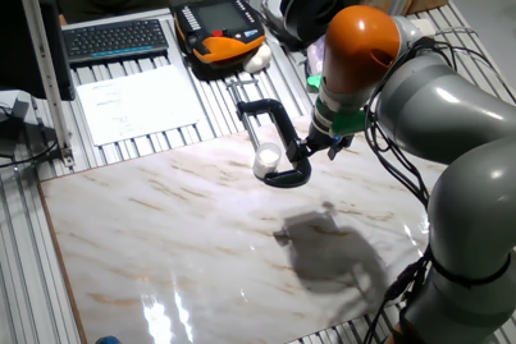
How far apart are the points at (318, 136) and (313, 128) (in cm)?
2.0
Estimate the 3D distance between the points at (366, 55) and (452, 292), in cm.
40.7
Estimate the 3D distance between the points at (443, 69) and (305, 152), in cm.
44.8
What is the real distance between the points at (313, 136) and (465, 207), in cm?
55.1
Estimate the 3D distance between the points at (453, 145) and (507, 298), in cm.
23.0
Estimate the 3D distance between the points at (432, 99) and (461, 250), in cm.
22.7
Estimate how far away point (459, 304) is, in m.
0.848
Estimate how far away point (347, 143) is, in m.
1.296
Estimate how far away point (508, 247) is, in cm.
74.1
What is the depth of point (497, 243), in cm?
72.7
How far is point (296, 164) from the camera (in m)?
1.310
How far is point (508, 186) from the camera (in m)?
0.693
